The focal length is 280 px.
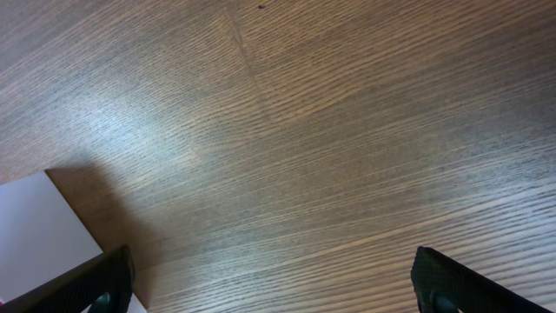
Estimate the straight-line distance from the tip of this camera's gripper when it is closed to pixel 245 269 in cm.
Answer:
20.2

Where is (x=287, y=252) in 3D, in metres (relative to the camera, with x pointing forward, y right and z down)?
(0.266, 0.012, 0.092)

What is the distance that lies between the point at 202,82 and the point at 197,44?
0.03 metres

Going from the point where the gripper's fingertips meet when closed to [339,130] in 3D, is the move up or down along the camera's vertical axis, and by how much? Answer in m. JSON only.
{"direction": "up", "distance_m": 0.055}

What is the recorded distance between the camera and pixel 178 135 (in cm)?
25.2

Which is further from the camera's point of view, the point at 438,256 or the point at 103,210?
the point at 103,210

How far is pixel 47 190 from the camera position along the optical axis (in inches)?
10.99

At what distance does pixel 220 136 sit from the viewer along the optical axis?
0.807 feet

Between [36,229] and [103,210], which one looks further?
[103,210]

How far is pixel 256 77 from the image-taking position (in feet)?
0.75

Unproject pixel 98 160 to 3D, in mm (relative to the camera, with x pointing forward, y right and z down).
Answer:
(273, -173, 5)

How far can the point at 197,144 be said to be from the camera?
25.2cm

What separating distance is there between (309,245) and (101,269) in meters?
0.21

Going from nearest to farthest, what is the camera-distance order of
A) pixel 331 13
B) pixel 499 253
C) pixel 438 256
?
pixel 438 256 < pixel 331 13 < pixel 499 253

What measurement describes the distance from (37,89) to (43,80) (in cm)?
1.2

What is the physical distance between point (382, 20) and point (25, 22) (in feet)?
0.99

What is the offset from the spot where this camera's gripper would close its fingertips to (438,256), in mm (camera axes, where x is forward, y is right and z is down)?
(-12, 49, -5)

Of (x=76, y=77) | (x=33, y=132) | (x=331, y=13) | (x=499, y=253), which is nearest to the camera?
(x=331, y=13)

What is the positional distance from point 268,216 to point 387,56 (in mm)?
165

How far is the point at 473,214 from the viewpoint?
8.96 inches

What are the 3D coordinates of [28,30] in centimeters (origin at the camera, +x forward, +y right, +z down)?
(24.9, -22.1, -11.1)

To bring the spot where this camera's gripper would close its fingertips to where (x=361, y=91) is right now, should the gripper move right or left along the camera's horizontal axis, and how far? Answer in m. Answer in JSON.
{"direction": "right", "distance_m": 0.067}

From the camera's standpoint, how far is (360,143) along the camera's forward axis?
0.748ft

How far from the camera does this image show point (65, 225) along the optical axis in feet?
0.92

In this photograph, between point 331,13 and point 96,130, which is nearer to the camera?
point 331,13

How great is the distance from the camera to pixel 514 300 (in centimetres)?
6.1

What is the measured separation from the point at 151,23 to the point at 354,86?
6.79 inches
